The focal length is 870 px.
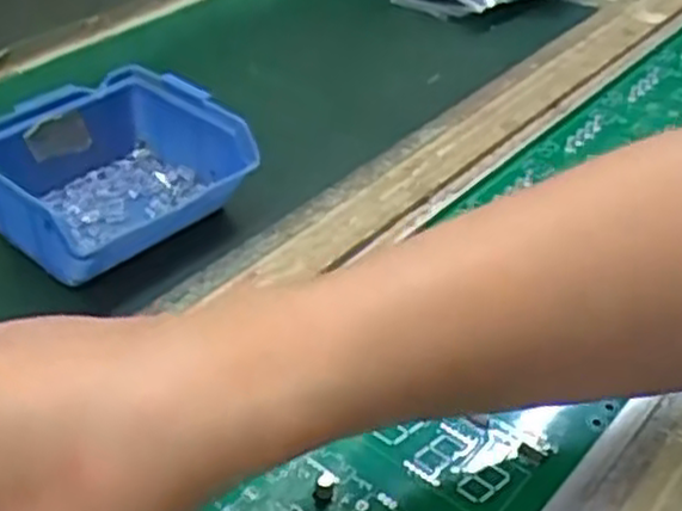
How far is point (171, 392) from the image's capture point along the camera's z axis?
20.8cm

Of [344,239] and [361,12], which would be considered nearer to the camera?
[344,239]

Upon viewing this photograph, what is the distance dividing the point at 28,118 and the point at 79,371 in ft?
0.761

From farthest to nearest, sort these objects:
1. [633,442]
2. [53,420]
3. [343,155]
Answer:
[343,155], [633,442], [53,420]

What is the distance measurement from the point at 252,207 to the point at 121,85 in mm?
292

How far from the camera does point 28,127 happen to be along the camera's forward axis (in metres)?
0.405

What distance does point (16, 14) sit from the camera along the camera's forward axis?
1.729 feet

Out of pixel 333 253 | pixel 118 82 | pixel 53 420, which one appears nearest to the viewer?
pixel 53 420

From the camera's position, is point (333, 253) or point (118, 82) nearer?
point (333, 253)

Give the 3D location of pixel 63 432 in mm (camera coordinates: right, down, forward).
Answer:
(-64, 41, 202)

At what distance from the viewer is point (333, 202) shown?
0.423 metres

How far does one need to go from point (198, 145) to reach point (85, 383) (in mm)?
231

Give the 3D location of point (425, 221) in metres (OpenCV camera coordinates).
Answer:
(0.041, -0.017, 0.423)

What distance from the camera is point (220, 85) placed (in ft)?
2.211

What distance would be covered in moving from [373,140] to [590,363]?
0.440 metres

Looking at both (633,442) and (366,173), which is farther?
(366,173)

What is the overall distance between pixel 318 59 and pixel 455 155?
23.8cm

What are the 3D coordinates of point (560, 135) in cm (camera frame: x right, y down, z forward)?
(12.2, -6.7, 48.4)

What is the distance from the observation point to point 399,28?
630mm

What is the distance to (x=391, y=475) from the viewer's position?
0.309 m

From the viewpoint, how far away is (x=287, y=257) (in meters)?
0.391

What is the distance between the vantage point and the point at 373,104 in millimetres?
662

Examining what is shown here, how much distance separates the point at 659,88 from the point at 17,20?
1.289 ft
